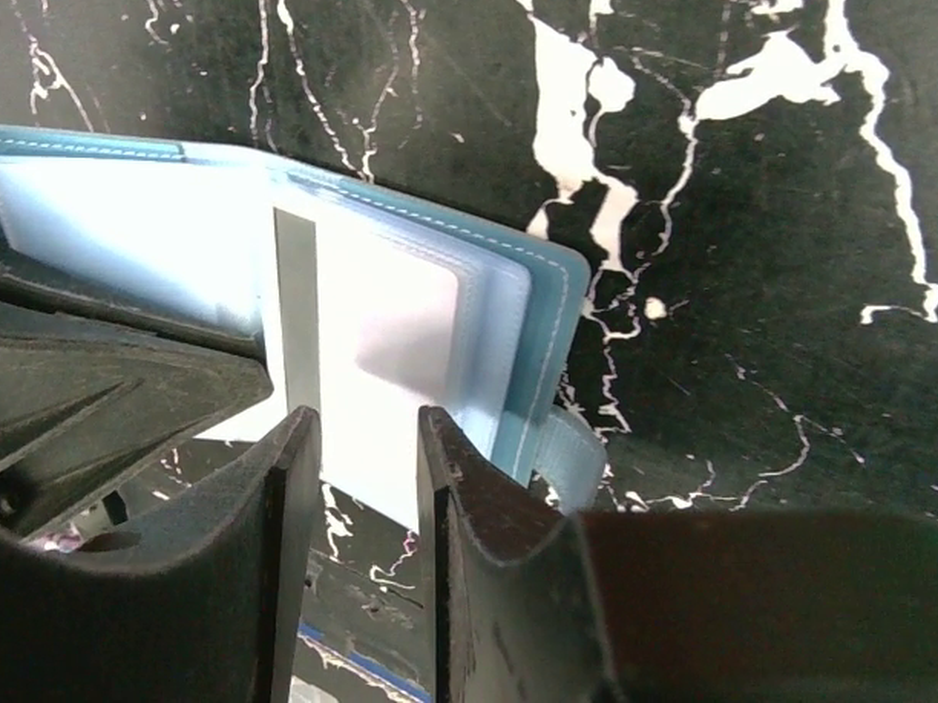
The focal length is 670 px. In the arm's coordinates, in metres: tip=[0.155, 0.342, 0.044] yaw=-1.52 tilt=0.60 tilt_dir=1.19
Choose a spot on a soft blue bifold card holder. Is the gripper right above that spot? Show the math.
Soft blue bifold card holder: at (439, 293)
Where the gripper would land: (408, 373)
Offset right in the picture ≈ 0.006 m
Offset up in the picture ≈ 0.025 m
Picture right, in the arm's axes = (cos(yaw), sin(yaw)) = (cos(-1.52), sin(-1.52)) = (0.051, -0.999)
Picture up, in the arm's axes = (-sin(yaw), cos(yaw)) = (0.999, 0.051)
Move = offset right × picture right + offset up × picture up = 0.006 × (0.051, -0.999) + 0.025 × (0.999, 0.051) = (0.025, -0.005) m
New position = tip + move = (0.155, 0.342) + (0.025, -0.005) = (0.180, 0.337) m
Length of the move = √(0.025² + (-0.005)²) = 0.025 m
Lined up (within 0.02 m)? 0.025 ≥ 0.02, so no
